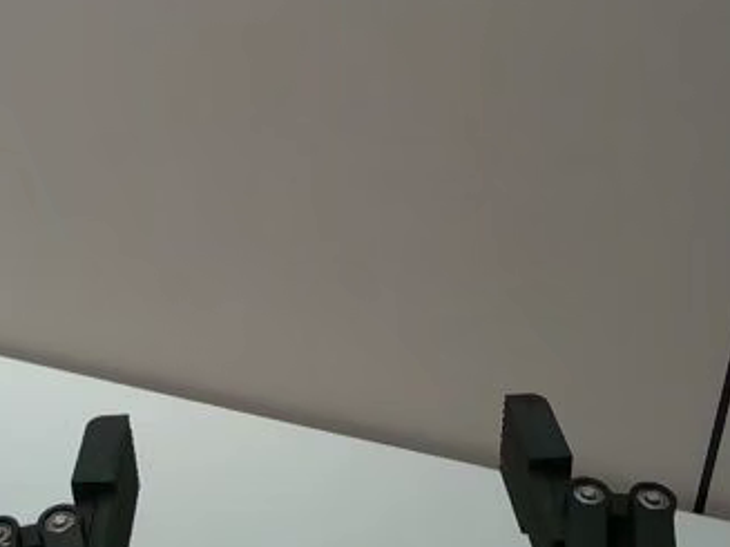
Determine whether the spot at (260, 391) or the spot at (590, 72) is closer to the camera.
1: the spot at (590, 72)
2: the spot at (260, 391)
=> 1: the spot at (590, 72)
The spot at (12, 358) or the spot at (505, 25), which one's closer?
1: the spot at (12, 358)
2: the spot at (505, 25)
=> 2: the spot at (505, 25)
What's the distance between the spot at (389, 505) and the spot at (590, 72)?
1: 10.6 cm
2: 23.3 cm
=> 2: 23.3 cm
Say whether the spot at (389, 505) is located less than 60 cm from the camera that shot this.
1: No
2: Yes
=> 2: Yes
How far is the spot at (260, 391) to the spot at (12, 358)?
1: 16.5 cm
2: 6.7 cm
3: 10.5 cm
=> 1: 16.5 cm
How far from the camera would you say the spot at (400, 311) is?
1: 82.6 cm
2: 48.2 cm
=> 2: 48.2 cm
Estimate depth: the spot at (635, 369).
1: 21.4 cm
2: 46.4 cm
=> 2: 46.4 cm
